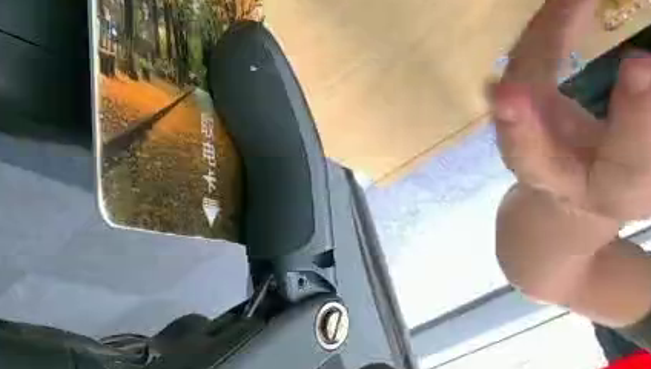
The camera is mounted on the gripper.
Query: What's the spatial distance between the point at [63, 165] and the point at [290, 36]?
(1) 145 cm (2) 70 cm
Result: (1) 145 cm
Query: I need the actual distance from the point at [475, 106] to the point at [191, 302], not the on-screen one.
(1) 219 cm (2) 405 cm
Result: (1) 219 cm
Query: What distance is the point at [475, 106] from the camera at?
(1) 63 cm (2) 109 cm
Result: (1) 63 cm
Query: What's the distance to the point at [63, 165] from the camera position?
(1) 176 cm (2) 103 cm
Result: (1) 176 cm
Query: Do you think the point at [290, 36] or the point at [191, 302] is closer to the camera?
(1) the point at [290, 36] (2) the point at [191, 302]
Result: (1) the point at [290, 36]
